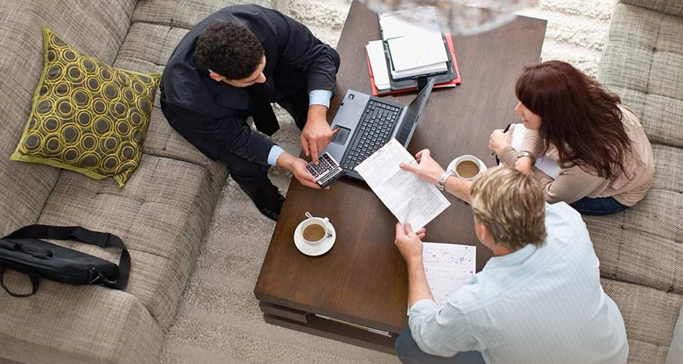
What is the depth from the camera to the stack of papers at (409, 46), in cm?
211.3
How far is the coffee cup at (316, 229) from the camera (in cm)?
186.5
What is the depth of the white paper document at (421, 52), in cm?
208.6
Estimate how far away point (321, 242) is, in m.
1.85
